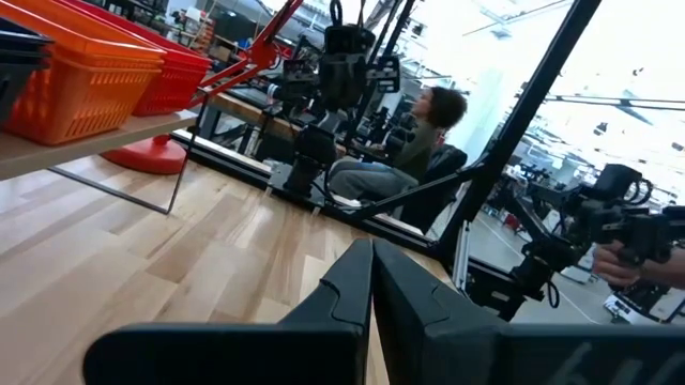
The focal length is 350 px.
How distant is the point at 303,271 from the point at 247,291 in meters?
0.112

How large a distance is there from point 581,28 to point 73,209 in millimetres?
875

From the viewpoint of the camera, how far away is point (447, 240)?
79.0 centimetres

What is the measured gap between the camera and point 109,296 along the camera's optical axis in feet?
1.028

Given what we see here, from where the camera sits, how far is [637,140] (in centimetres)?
414.5

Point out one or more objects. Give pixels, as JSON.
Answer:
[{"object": "person", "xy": [422, 139]}]

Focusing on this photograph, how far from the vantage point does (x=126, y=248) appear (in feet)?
1.253

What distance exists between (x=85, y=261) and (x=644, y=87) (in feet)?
17.702

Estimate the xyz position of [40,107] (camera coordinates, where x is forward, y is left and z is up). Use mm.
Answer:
(201, 178, 52)

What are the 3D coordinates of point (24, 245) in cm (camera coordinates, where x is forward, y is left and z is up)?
(32.5, 30.3, -4.7)

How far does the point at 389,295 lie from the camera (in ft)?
0.261

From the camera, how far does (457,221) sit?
2.561ft

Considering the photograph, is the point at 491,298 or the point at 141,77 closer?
the point at 141,77

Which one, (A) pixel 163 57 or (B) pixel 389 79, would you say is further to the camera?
(B) pixel 389 79

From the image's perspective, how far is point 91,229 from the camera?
0.386m

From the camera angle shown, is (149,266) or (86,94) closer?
(86,94)

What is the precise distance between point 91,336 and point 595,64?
539.5cm

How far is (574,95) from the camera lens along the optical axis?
14.422ft
